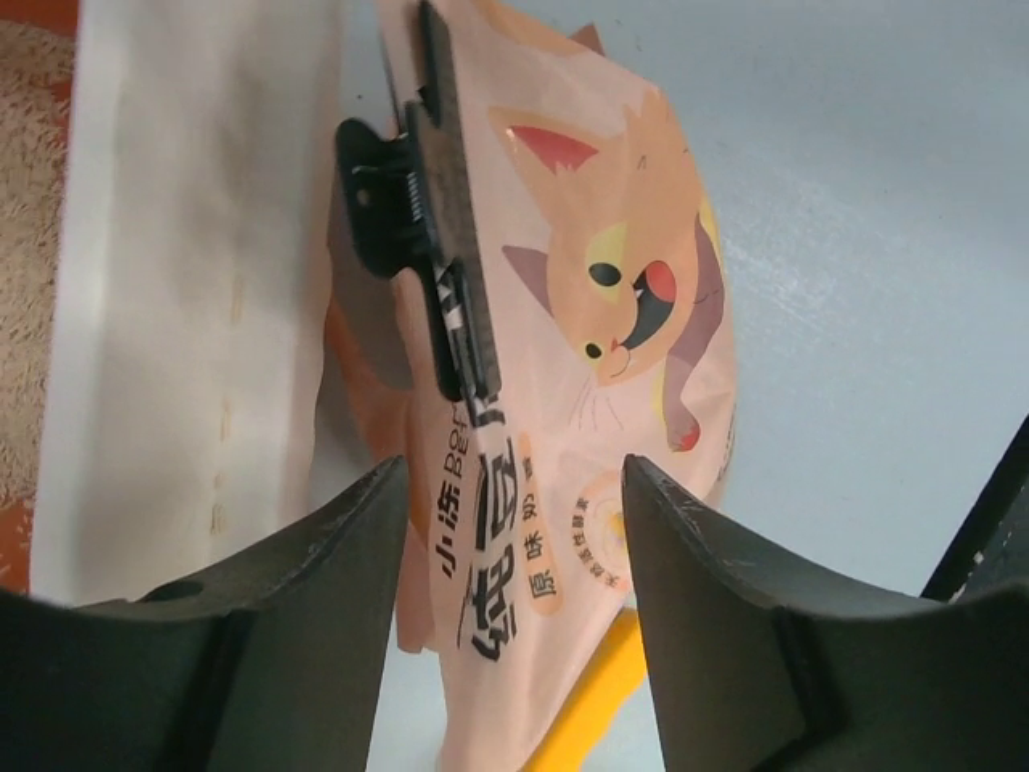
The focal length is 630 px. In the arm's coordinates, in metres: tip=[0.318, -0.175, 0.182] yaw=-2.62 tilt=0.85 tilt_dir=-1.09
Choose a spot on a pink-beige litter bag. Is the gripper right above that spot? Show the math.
Pink-beige litter bag: pixel (595, 221)
Where the gripper would land: (509, 451)
Offset right in the picture ≈ 0.029 m
Offset up in the picture ≈ 0.070 m
Picture right, in the arm's axes = (cos(yaw), sin(yaw)) = (cos(-2.62), sin(-2.62)) = (-0.867, -0.498)
Picture up, in the arm's axes = (-sin(yaw), cos(yaw)) = (0.498, -0.867)
Move = offset right · picture right + offset up · picture up = 0.029 · (-0.867, -0.498) + 0.070 · (0.498, -0.867) = (0.010, -0.075) m
Target = tip + move = (0.318, -0.175) + (0.010, -0.075) = (0.328, -0.250) m
Distance to move = √(0.010² + (-0.075)²) = 0.076 m
Lined up (within 0.02 m)? 0.076 ≥ 0.02, so no
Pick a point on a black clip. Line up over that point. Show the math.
Black clip: pixel (405, 184)
Where the gripper would land: (509, 451)
Offset right in the picture ≈ -0.024 m
Offset up in the picture ≈ 0.067 m
Picture right, in the arm's axes = (cos(yaw), sin(yaw)) = (cos(-2.62), sin(-2.62)) = (-0.867, -0.498)
Picture up, in the arm's axes = (-sin(yaw), cos(yaw)) = (0.498, -0.867)
Move = offset right · picture right + offset up · picture up = -0.024 · (-0.867, -0.498) + 0.067 · (0.498, -0.867) = (0.054, -0.046) m
Target = tip + move = (0.318, -0.175) + (0.054, -0.046) = (0.372, -0.221) m
Distance to move = √(0.054² + (-0.046)²) = 0.071 m
Lined up to begin with (within 0.02 m)? 0.071 ≥ 0.02, so no
